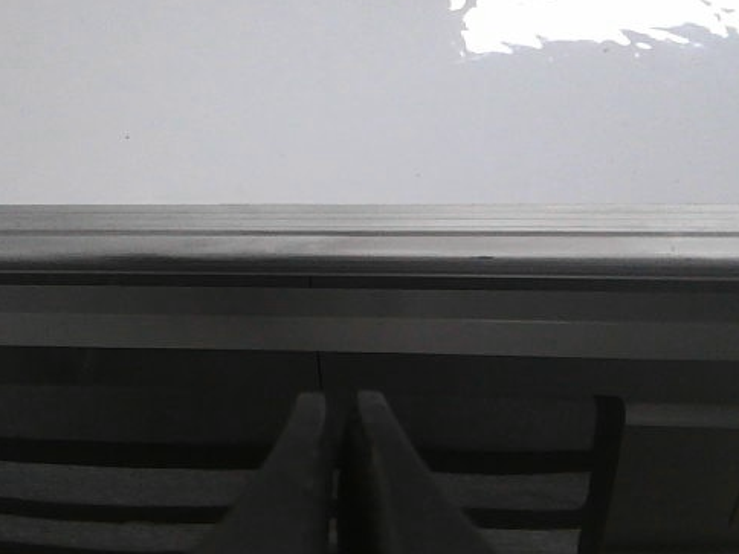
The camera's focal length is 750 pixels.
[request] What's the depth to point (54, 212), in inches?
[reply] About 10.0 in
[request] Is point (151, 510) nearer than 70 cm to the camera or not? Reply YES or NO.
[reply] YES
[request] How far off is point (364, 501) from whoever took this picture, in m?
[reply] About 0.087 m
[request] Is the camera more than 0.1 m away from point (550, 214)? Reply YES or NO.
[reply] YES
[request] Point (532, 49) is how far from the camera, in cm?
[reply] About 24.7 cm
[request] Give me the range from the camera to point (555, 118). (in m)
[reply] About 0.244 m
